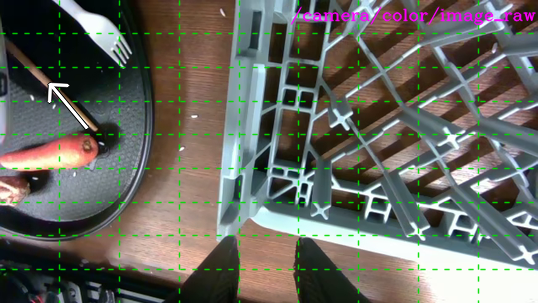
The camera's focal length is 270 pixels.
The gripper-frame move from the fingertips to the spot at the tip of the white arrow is 8.8 in to the left, 0.7 in up and 8.2 in forward.
